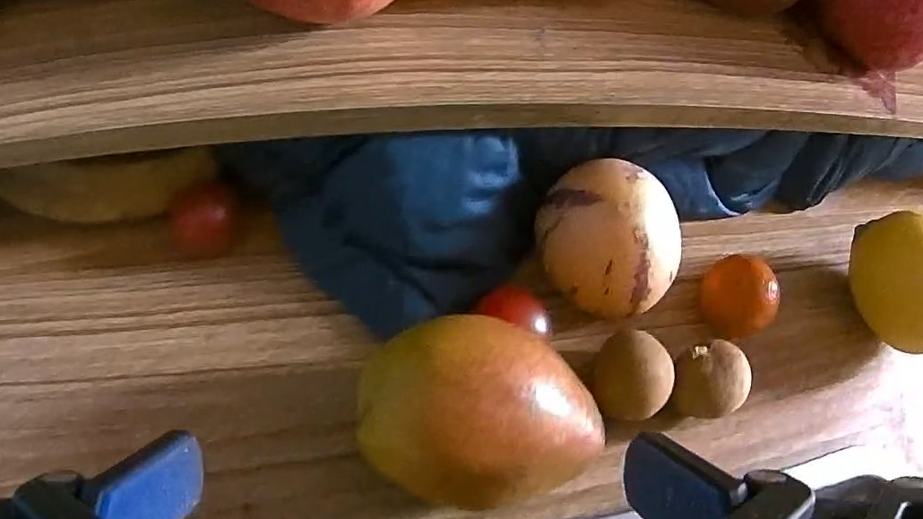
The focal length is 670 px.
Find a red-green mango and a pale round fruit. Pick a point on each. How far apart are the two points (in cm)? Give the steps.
Red-green mango: at (474, 412), depth ~ 15.9 cm
Pale round fruit: at (608, 237), depth ~ 19.5 cm
Gap across the image ~ 6.3 cm
Depth gap = 19.5 - 15.9 = 3.6 cm
Total distance = sqrt(gap across the image**2 + depth gap**2) = sqrt(6.3**2 + 3.6**2) = 7.3 cm
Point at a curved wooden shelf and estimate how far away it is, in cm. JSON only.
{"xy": [407, 76], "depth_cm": 17.6}
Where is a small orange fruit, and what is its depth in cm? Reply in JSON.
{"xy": [738, 295], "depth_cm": 21.4}
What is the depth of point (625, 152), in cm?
21.3
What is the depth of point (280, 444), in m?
0.195
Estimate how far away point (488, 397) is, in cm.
16.0
